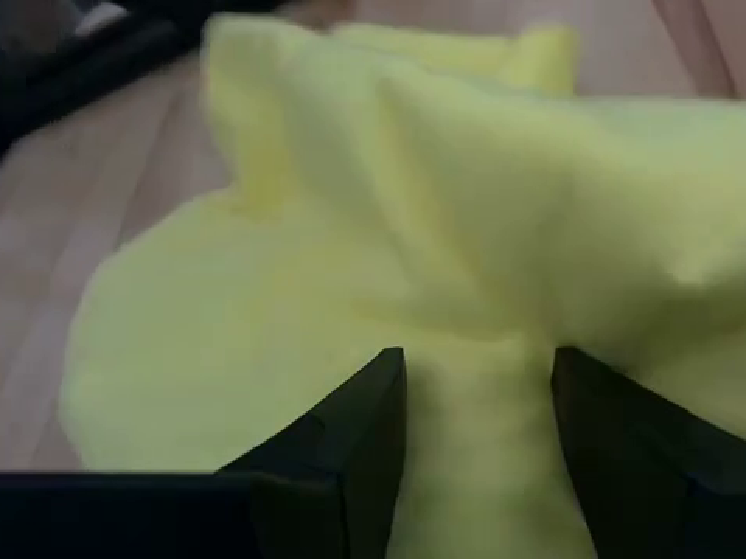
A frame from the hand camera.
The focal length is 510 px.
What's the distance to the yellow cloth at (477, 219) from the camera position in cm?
11.8 centimeters, roughly.

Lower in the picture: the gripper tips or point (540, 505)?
Point (540, 505) is lower in the picture.

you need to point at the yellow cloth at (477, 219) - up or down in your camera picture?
Go up.

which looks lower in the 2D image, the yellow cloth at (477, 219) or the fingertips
The fingertips are lower in the 2D image.

